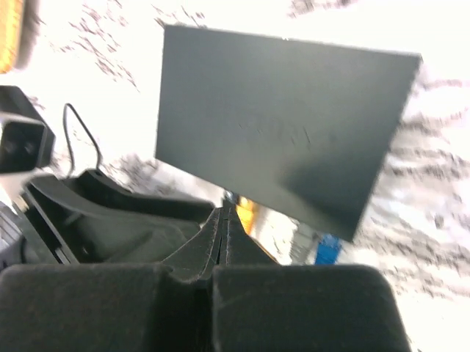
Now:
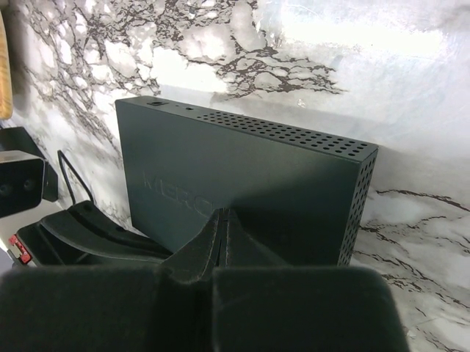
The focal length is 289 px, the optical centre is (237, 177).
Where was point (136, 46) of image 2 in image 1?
out of view
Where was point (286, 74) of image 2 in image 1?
out of view
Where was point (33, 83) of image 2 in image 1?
[42, 34]
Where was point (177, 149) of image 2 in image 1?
[235, 63]
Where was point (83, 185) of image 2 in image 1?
[91, 140]
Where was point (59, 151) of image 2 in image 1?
[66, 104]
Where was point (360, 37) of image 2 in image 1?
out of view
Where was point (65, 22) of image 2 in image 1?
out of view
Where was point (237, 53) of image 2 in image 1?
out of view
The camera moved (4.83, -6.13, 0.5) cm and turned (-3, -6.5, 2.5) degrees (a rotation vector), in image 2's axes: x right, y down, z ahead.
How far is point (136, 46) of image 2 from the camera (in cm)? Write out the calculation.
In image 1: out of view, so can't triangulate
Depth by eye ≈ 19.4 cm
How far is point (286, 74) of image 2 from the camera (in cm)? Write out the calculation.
In image 1: out of view, so can't triangulate
Depth by eye ≈ 13.3 cm
